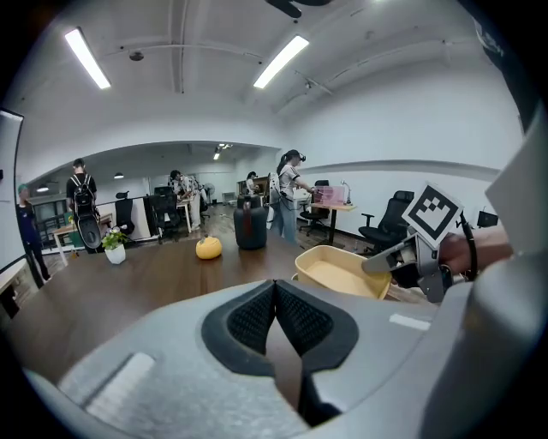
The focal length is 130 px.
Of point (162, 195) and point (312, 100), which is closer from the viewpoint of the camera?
point (162, 195)

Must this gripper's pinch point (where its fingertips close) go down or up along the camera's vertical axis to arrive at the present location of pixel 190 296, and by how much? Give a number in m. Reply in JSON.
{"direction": "down", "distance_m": 0.139}

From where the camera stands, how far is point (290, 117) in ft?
9.92

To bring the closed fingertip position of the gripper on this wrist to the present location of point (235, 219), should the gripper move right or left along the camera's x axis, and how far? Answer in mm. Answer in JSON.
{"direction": "left", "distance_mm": 156}

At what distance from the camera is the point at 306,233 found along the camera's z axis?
8.866ft

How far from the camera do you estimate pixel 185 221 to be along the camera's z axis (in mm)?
3441

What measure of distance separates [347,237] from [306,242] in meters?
0.90

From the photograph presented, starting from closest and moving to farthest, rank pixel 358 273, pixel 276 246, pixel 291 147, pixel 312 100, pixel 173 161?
pixel 358 273 < pixel 276 246 < pixel 312 100 < pixel 291 147 < pixel 173 161

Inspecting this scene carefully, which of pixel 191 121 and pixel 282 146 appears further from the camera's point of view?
pixel 282 146

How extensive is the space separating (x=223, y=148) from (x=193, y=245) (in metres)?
5.62

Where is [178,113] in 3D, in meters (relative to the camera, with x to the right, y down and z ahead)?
(-2.058, -2.291, 1.952)

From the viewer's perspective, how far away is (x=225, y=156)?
505.9 centimetres

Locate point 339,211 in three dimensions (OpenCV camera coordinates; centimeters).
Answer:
(139.0, -16.4, 255.0)

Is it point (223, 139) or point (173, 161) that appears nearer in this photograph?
point (223, 139)

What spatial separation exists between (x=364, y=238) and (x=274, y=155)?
3616 mm

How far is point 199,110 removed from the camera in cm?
214.6

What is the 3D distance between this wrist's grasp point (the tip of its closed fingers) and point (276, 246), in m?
0.44

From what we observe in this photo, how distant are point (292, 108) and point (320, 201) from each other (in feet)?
8.89

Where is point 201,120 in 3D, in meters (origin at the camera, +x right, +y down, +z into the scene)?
(-1.597, -2.196, 2.246)

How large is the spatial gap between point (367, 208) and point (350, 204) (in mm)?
509

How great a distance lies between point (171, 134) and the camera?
2016 mm

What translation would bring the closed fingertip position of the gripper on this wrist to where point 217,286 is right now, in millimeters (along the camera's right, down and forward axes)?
(-155, 127, 196)

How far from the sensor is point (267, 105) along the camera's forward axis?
279.4cm

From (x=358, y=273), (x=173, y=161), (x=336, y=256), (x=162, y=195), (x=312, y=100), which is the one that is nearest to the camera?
(x=358, y=273)

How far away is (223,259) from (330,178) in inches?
109.53

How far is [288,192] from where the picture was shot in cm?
170.3

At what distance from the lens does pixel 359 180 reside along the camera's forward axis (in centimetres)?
207.0
